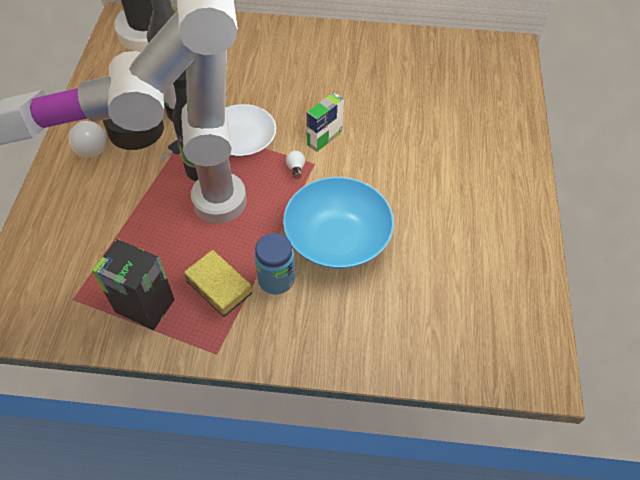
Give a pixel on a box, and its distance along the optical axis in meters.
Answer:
[134,283], 0.913 meters

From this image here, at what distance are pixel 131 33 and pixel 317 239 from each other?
635 millimetres

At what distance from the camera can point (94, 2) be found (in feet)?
9.312

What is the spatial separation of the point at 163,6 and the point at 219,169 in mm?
289

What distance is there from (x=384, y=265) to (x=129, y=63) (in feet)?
1.679

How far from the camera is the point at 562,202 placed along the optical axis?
225.3 centimetres

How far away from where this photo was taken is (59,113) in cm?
87.7

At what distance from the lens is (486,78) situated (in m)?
1.345

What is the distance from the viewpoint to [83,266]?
1.083 meters

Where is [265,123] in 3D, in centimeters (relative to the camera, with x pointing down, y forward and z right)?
(-22.5, 124.9, -10.5)

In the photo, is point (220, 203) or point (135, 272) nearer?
point (135, 272)

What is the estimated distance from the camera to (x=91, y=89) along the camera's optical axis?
33.84 inches

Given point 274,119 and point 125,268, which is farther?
point 274,119

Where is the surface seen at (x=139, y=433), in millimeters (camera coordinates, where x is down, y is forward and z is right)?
(188, 626, -175)

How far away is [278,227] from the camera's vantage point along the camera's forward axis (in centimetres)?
113.0

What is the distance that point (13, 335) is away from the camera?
1.012m

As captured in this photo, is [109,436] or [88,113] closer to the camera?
[109,436]

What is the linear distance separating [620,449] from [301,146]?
127.2 centimetres

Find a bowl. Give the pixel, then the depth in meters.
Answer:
(338, 222), 1.133 meters
